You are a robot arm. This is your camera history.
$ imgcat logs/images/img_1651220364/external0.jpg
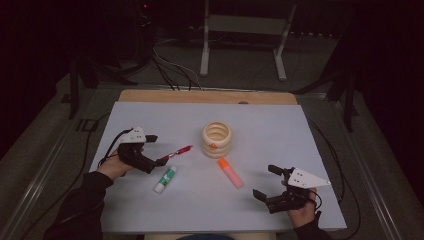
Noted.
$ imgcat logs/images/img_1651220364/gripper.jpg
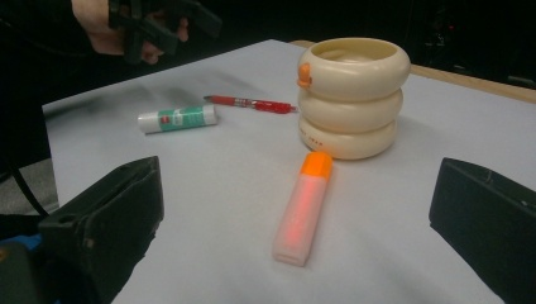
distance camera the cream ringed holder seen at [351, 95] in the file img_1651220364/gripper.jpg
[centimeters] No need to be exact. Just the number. 23
